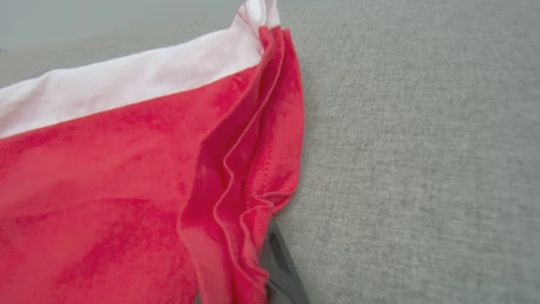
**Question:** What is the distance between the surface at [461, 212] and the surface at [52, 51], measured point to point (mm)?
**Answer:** 344

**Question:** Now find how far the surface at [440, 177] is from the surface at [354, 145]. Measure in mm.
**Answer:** 30

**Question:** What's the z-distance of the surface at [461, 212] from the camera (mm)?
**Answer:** 89

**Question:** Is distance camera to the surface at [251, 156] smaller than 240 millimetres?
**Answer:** yes

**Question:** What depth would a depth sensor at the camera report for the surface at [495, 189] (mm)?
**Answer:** 92

